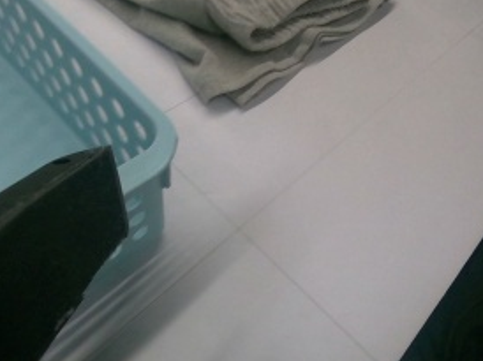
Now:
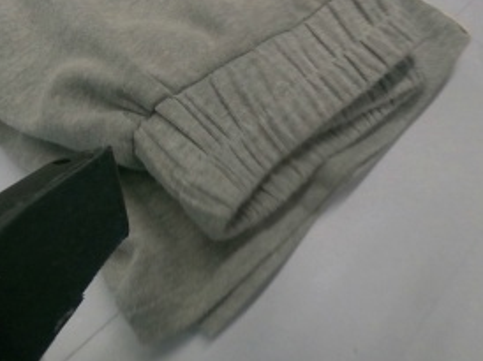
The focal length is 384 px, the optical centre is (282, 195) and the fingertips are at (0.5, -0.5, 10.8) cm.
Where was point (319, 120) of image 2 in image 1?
[300, 0]
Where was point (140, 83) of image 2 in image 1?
out of view
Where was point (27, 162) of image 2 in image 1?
[144, 26]
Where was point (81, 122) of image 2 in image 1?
out of view
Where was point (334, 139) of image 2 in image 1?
[310, 19]
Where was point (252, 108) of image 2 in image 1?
out of view
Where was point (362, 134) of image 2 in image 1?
[328, 21]
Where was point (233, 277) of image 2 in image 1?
[255, 75]
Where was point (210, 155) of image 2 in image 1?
[244, 5]
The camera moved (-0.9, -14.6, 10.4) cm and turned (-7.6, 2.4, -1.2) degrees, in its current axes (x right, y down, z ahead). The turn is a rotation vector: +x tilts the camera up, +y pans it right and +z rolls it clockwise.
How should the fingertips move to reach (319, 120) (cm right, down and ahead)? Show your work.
Match in image 1: (300, 0)
Lens distortion: small
With the camera's turn undone = (300, 0) rotated by (7.6, -2.4, 1.2) degrees = (290, -68)
Shift in y = -68 - 120 = -188 px
Pixels from centre = -68 - 195 = -263 px
Depth = (focal length · move down - pixels from centre · move ahead) / shift = (384 · (-14.6) - (-263) · 10.4) / (-188) = (-5606.4 - (-2735.2)) / (-188) = -2871.2 / (-188) = 15.3 cm
Right of the camera = (x - centre x) · depth / focal length = (319 - 282) · 15.3 / 384 = 1.5 cm
Down from the camera = (y - centre y) · depth / focal length = (120 - 195) · 15.3 / 384 = -3.0 cm
Offset = (right, down, depth) - fingertips = (1.5, -3.0, 15.3) - (0.5, -0.5, 10.8) = (1.0, -2.5, 4.5) cm
Would closing now pinch that exact spot? no
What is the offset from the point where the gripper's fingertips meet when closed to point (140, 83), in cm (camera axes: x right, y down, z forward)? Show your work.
Match in image 1: out of view, so can't triangulate
Estimated depth ≈ 12.8 cm
Right of the camera = (x - centre x) · depth / focal length = (140 - 282) · 12.8 / 384 = -4.7 cm
Down from the camera = (y - centre y) · depth / focal length = (83 - 195) · 12.8 / 384 = -3.7 cm
Offset = (right, down, depth) - fingertips = (-4.7, -3.7, 12.8) - (0.5, -0.5, 10.8) = (-5.2, -3.2, 2.0) cm
Would closing now pinch that exact spot? no
